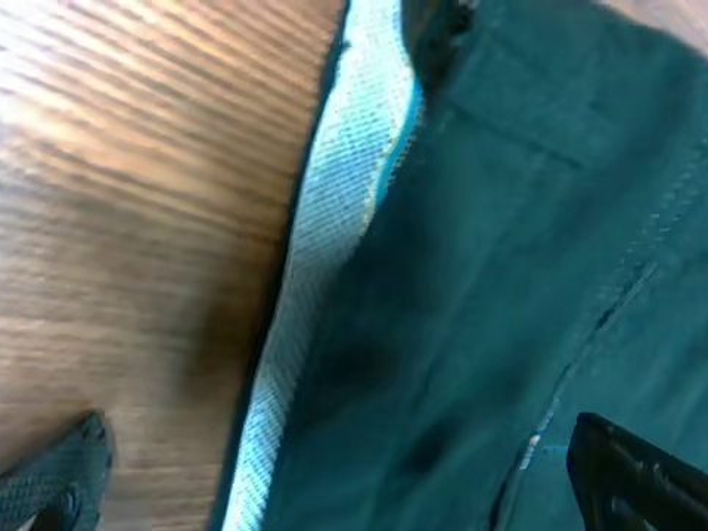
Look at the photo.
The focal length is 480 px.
What's the camera depth reading for the dark cloth at x=562, y=266 in cm? Round it. Digits only. Answer: 16
What's the camera depth reading for pixel x=37, y=255 in cm? Round it. Digits only. Answer: 8
What's the camera depth reading for pixel x=278, y=42 in cm? Round it. Digits only. Answer: 10
What's the camera depth reading for pixel x=480, y=174 in cm? Round it. Digits only. Answer: 13
What's the camera depth reading for pixel x=3, y=140 in cm? Round it. Digits only. Answer: 8
What's the camera depth reading for pixel x=244, y=90 in cm? Round it. Digits only. Answer: 9
